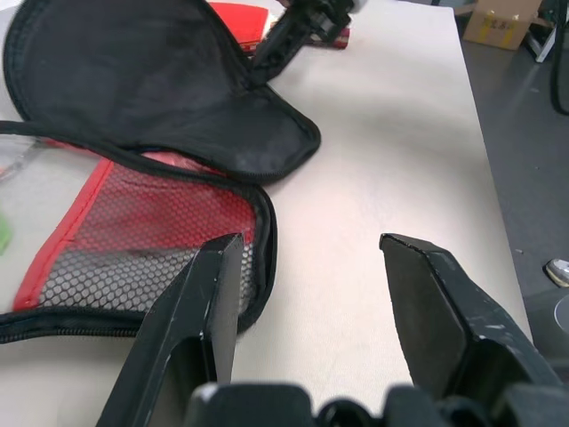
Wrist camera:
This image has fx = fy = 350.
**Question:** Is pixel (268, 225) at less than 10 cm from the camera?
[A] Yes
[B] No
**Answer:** B

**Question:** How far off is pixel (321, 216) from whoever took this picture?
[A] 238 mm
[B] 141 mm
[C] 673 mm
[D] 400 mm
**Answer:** A

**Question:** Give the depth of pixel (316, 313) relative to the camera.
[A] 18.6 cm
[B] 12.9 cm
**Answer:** A

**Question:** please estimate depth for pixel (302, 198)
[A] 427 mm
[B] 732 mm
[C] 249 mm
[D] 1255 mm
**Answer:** C

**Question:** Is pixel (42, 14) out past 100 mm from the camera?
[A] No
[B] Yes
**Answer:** B

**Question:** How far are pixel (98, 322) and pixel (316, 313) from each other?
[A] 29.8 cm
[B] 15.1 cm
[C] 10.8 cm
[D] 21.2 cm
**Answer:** C

